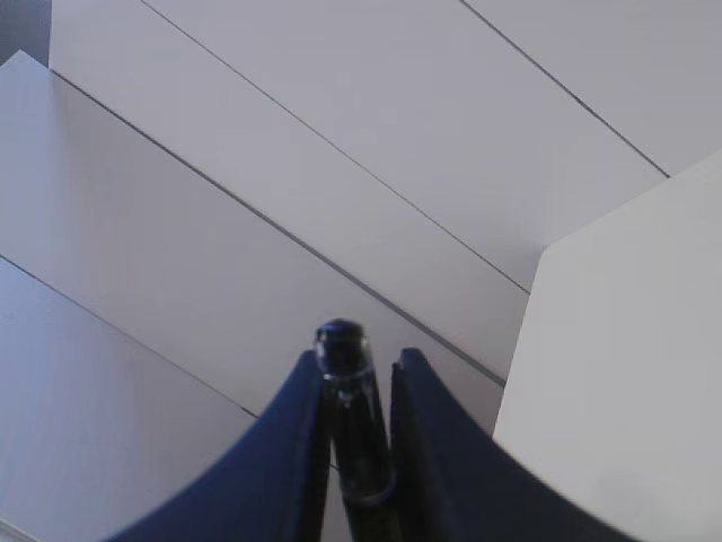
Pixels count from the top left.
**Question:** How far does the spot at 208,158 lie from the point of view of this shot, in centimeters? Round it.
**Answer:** Approximately 141 centimeters.

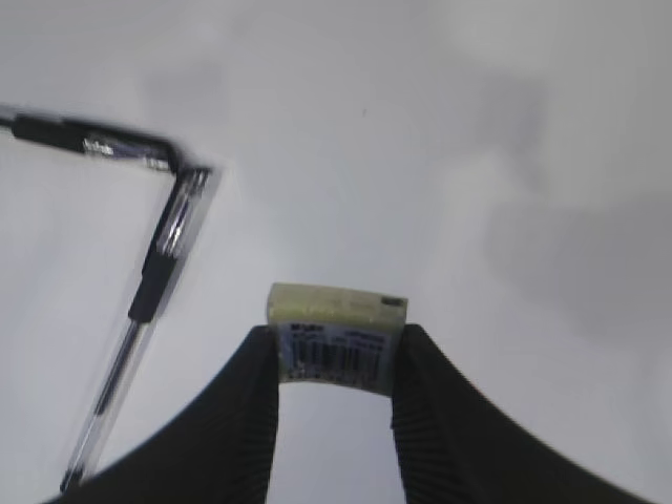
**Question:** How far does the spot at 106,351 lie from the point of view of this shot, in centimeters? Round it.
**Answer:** Approximately 23 centimeters.

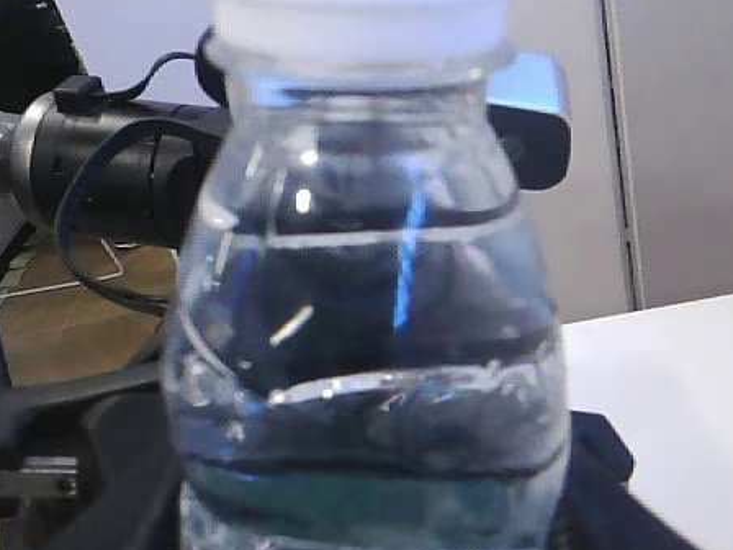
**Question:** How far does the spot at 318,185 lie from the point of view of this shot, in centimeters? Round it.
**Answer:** Approximately 7 centimeters.

